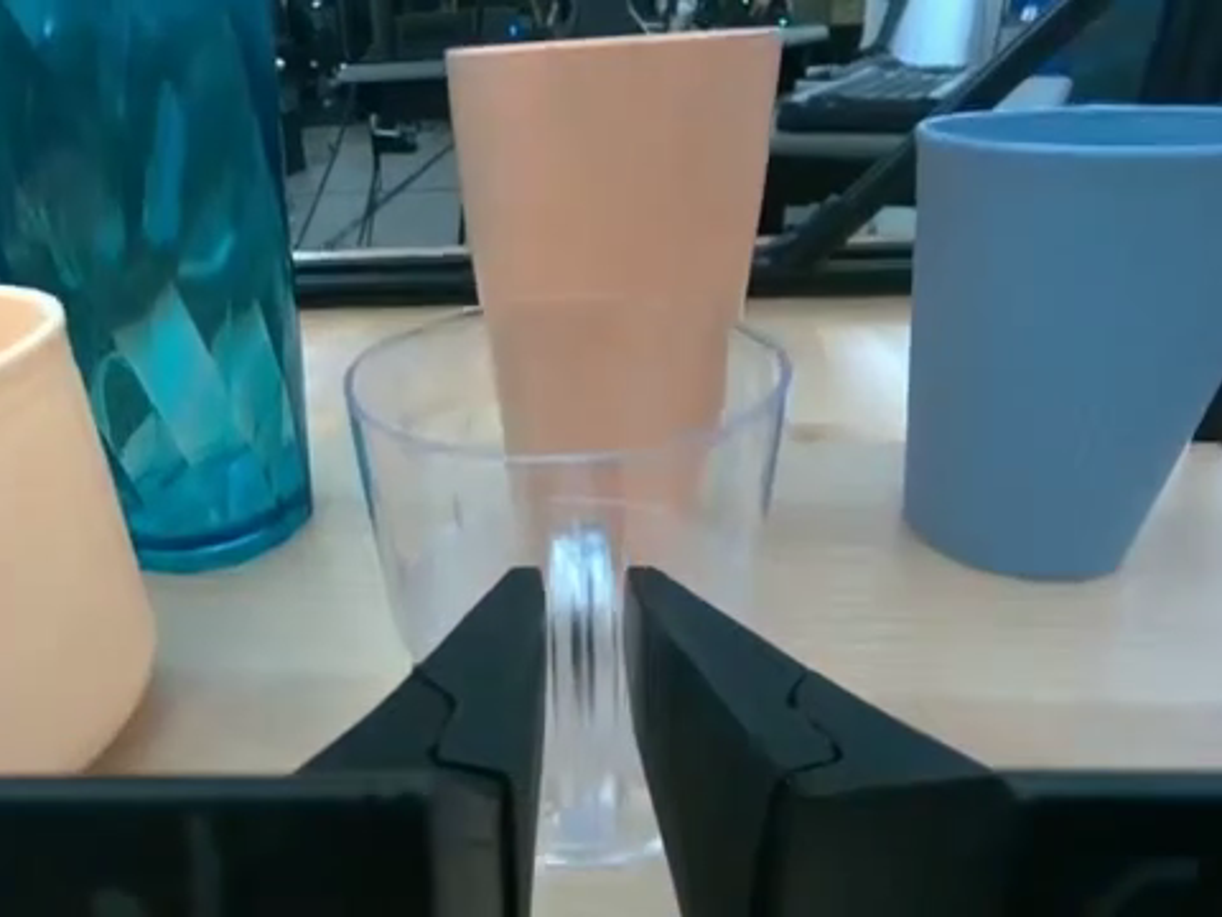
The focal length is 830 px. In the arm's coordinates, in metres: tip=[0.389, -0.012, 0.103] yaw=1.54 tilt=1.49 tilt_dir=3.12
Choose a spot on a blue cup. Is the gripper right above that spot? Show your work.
Blue cup: pixel (1111, 217)
Where the gripper would land: below the picture
Error right in the picture ~ 0.111 m
Error up in the picture ~ 0.078 m
Picture right, in the arm's axes = (cos(yaw), sin(yaw)) = (cos(1.54), sin(1.54)) = (0.031, 1.000)
Picture up, in the arm's axes = (-sin(yaw), cos(yaw)) = (-1.000, 0.031)
Move = error right * picture right + error up * picture up = 0.111 * (0.031, 1.000) + 0.078 * (-1.000, 0.031) = (-0.075, 0.113) m
Goal = tip + move = (0.389, -0.012) + (-0.075, 0.113) = (0.314, 0.101) m
Length of the move = sqrt((-0.075)**2 + 0.113**2) = 0.136 m
Lined up (within 0.02 m)? 0.136 >= 0.02, so no
